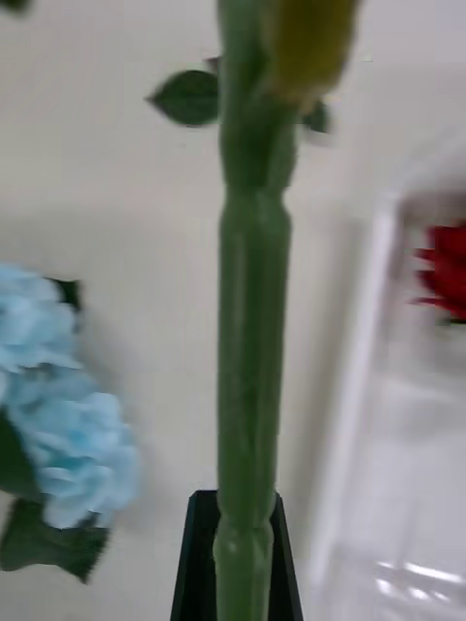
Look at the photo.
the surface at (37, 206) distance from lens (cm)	35.9
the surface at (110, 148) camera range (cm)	34.8
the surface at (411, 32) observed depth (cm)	30.4
